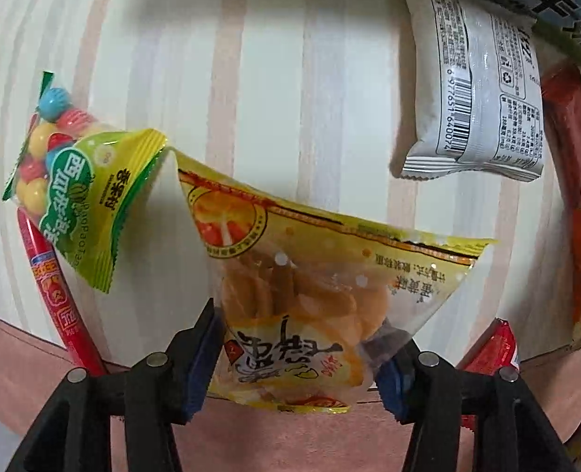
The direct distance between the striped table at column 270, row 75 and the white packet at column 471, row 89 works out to 105 mm.
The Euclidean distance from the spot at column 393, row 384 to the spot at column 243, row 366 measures 49 mm.
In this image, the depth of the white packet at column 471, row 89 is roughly 112 mm.
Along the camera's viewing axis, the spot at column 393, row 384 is 70 mm out.
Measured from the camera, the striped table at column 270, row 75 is 129 mm away.
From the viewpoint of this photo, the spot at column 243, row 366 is 89 mm away.
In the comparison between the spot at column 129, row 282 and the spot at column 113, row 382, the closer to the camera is the spot at column 113, row 382.
